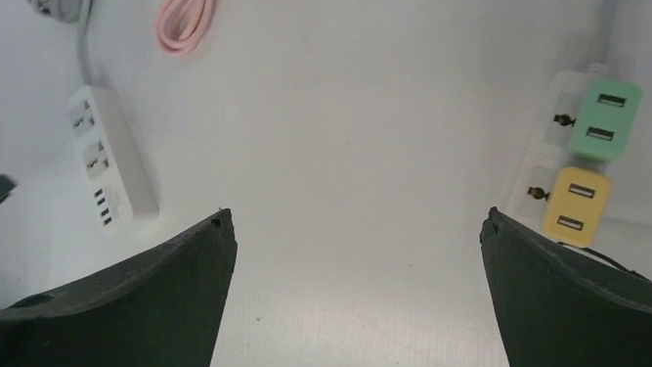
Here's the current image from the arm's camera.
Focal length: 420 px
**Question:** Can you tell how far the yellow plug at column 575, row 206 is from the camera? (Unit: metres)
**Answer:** I'd estimate 0.223 metres.

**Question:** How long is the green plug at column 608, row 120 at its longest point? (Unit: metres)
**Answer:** Probably 0.043 metres.

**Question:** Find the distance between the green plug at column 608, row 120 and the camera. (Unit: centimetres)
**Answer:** Estimated at 21.9 centimetres.

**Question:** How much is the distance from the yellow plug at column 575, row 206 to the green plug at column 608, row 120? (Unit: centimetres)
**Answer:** That's roughly 4.8 centimetres.

